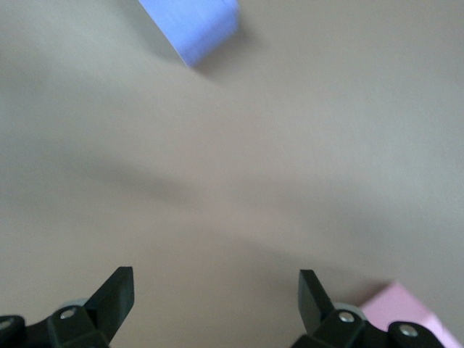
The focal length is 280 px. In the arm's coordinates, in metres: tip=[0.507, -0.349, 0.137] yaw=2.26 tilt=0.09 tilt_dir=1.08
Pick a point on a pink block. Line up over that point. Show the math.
Pink block: pixel (394, 304)
Going straight down, the gripper lands at: (219, 211)
Offset right in the picture ≈ 0.191 m
Offset up in the picture ≈ -0.107 m
Picture right, in the arm's axes = (cos(yaw), sin(yaw)) = (cos(2.26), sin(2.26)) = (-0.636, 0.772)
Picture up, in the arm's axes = (-sin(yaw), cos(yaw)) = (-0.772, -0.636)
Move = offset right × picture right + offset up × picture up = 0.191 × (-0.636, 0.772) + (-0.107) × (-0.772, -0.636) = (-0.039, 0.216) m
New position = tip + move = (0.507, -0.349) + (-0.039, 0.216) = (0.468, -0.133) m
Length of the move = √((-0.039)² + 0.216²) = 0.219 m
Lined up already (within 0.02 m)? 0.219 ≥ 0.02, so no
